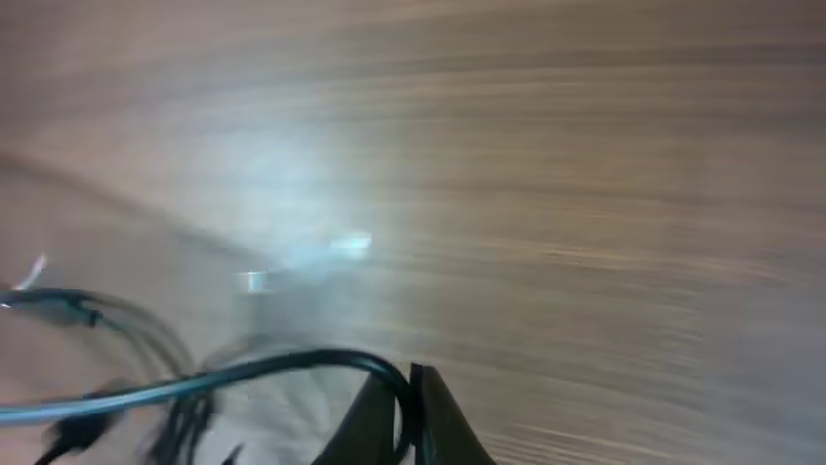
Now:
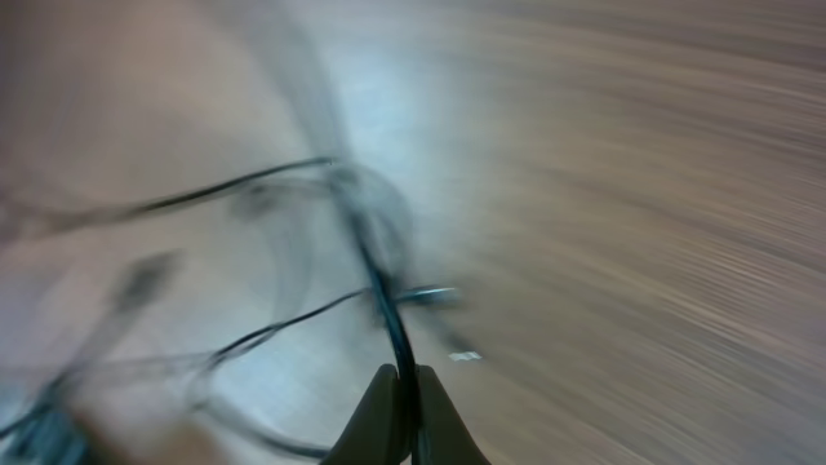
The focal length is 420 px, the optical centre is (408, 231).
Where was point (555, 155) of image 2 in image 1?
[424, 173]
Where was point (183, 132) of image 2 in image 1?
[92, 252]
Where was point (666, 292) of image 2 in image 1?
[537, 249]
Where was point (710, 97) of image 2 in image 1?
[516, 100]
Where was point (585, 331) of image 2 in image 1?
[491, 301]
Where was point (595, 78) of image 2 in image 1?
[435, 108]
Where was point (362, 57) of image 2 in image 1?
[247, 140]
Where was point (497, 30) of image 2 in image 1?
[351, 91]
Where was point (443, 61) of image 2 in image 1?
[316, 126]
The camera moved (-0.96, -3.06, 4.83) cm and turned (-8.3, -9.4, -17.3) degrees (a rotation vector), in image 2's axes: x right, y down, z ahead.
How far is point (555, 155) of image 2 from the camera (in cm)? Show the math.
Match in image 1: (424, 173)
Lens distortion: small
Without the rotation = (424, 173) rotated by (8.3, 9.4, 17.3) degrees = (522, 127)
Shift in x = 522 - 555 = -33 px
Pixels from centre = 522 - 408 = 114 px
Depth = (focal length * move right - pixels from centre * move ahead) / shift = (420 * (-0.96) - 114 * 4.83) / (-33) = (-403.2 - 550.62) / (-33) = -953.82 / (-33) = 28.9 cm
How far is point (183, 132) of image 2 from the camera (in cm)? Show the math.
Match in image 1: (92, 252)
Lens distortion: small
Without the rotation = (92, 252) rotated by (8.3, 9.4, 17.3) degrees = (199, 115)
Shift in y = 115 - 132 = -17 px
Pixels from centre = 115 - 231 = -116 px
Depth = (focal length * move down - pixels from centre * move ahead) / shift = (420 * (-3.06) - (-116) * 4.83) / (-17) = (-1285.2 - (-560.28)) / (-17) = -724.92 / (-17) = 42.6 cm
